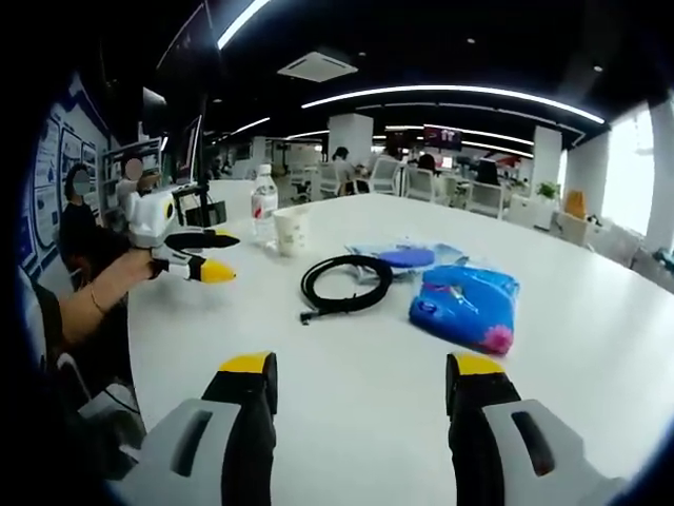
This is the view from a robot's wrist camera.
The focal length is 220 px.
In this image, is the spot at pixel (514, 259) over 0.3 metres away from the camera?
Yes
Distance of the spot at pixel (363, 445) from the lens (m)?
0.13
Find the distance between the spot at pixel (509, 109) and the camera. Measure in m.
2.84
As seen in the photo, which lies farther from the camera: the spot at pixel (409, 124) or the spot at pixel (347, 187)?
spot at pixel (409, 124)
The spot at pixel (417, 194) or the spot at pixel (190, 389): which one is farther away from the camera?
spot at pixel (417, 194)
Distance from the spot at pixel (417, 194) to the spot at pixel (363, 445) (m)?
2.78
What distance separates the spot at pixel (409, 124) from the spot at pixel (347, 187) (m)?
2.83
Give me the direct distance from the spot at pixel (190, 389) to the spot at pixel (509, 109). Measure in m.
5.09
